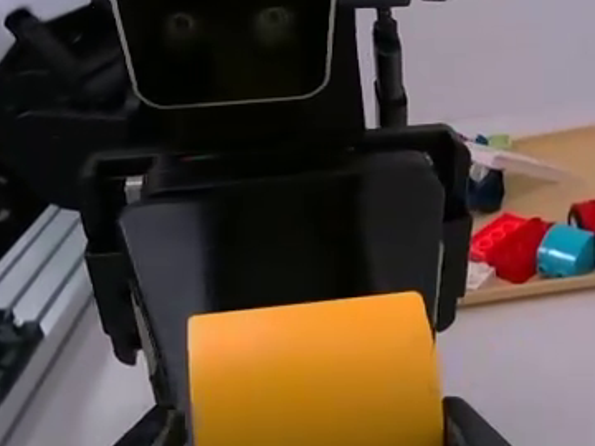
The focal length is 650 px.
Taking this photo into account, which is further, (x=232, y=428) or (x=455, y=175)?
(x=455, y=175)

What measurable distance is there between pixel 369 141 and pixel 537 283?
0.357 metres

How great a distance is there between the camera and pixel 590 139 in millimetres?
679

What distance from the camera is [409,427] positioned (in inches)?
3.17

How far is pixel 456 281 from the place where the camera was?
0.190 m

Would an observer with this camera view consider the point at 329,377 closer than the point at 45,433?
Yes

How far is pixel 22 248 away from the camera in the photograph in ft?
2.265

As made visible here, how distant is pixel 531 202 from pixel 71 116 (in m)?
0.466

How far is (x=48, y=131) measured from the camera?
241mm

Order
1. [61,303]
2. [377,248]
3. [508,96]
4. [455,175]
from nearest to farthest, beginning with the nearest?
[377,248]
[455,175]
[61,303]
[508,96]

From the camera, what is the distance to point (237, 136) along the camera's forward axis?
165 mm

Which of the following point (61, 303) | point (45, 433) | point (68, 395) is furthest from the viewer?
point (61, 303)

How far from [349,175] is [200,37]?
4.7 cm

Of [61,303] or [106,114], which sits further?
[61,303]

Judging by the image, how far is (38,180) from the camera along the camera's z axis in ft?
0.827

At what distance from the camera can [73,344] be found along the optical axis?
0.555m

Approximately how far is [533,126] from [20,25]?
63.2 centimetres

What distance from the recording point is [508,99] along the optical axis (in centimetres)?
78.3

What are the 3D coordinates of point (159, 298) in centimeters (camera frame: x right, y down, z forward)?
(-2.8, 1.5, 13.2)

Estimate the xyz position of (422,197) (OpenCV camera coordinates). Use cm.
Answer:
(2.9, -0.6, 14.8)

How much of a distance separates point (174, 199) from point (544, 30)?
0.706m

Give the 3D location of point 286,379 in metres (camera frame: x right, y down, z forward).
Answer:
(-0.001, 0.019, 0.081)

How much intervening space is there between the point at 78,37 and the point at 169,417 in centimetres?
20.4
